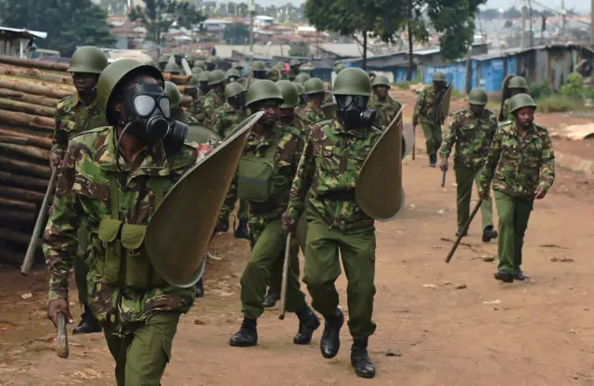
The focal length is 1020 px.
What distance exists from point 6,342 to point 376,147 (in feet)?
11.5

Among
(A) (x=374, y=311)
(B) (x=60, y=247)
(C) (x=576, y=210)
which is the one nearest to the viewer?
(B) (x=60, y=247)

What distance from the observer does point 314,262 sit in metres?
7.18

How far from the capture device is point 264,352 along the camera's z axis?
7.97m

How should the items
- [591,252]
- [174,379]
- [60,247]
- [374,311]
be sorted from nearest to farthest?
[60,247], [174,379], [374,311], [591,252]

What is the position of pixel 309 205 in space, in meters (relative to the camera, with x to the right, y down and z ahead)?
(0.09, 0.09, 7.35)

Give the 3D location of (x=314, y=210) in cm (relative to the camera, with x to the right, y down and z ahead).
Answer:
(12, 12, 726)

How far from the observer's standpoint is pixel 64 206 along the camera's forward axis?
494cm

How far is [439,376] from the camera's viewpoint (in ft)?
24.0

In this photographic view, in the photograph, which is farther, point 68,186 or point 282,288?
point 282,288

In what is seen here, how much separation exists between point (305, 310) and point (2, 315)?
2859 millimetres

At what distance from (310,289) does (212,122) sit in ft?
22.4

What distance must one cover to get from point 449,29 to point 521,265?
139 ft

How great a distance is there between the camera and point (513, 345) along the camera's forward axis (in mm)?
8273

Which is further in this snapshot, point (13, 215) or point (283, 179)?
point (13, 215)

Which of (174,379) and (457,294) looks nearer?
(174,379)

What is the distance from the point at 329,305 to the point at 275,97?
70.1 inches

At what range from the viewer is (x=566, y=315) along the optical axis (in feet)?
30.9

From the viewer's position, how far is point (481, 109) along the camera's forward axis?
1392 centimetres

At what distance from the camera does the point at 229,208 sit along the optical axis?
28.0 ft

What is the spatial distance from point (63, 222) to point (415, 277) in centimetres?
720

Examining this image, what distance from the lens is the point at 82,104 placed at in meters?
8.27

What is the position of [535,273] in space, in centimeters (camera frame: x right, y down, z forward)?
(272, 91, 1160)
